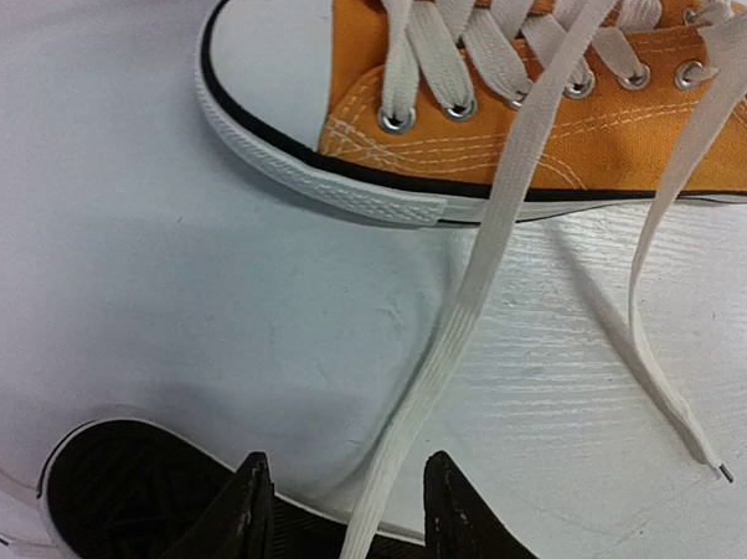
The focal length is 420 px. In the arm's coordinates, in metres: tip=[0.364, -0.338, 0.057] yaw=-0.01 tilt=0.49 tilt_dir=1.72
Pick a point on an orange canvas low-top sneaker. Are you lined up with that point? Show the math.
Orange canvas low-top sneaker: at (376, 105)
Going straight down, the gripper lands at: (367, 402)
Offset right in the image: about 0.005 m
Offset up in the image: about 0.091 m
Image right, in the arm's axes = (cos(yaw), sin(yaw)) = (cos(-0.01), sin(-0.01)) = (1.000, -0.010)
Image up, in the arm's axes = (-sin(yaw), cos(yaw)) = (0.010, 1.000)
Move = offset right * image right + offset up * image up = 0.005 * (1.000, -0.010) + 0.091 * (0.010, 1.000) = (0.006, 0.091) m
Target = tip + move = (0.364, -0.338) + (0.006, 0.091) = (0.370, -0.247) m
Length of the move = sqrt(0.006^2 + 0.091^2) = 0.091 m
Lined up (within 0.02 m)? 0.091 >= 0.02, so no
